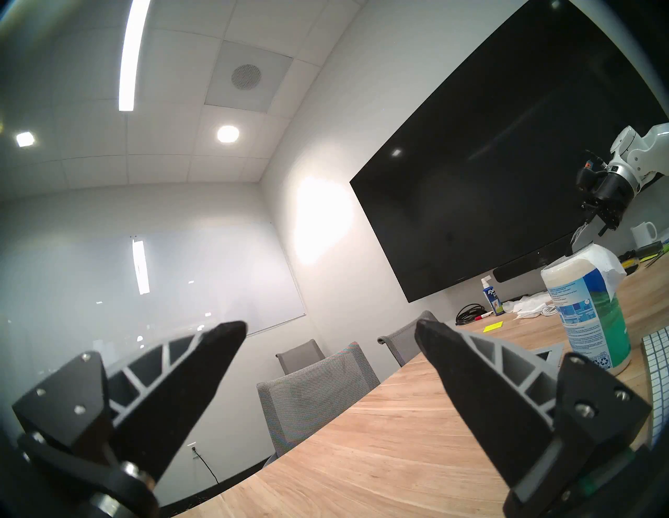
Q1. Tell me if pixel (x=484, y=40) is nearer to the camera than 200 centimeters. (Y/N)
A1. Y.

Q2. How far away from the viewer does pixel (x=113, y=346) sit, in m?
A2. 1.77 meters.

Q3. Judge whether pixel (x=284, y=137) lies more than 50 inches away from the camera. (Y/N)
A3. Y.

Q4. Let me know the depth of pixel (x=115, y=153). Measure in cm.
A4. 197 centimeters.

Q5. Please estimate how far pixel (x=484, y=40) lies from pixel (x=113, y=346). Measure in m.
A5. 3.26 meters.

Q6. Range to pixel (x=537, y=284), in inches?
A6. 46 inches.

